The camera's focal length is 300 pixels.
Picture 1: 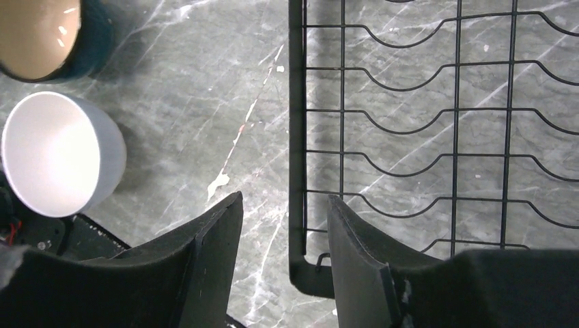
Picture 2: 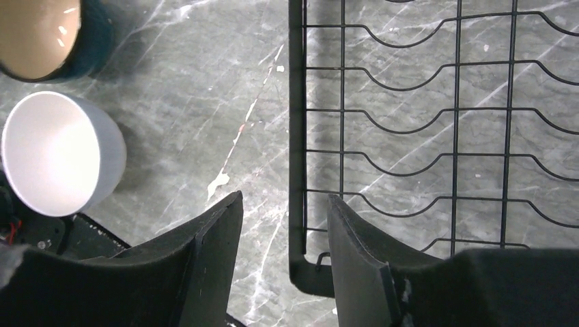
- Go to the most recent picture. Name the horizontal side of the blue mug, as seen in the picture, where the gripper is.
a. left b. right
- b
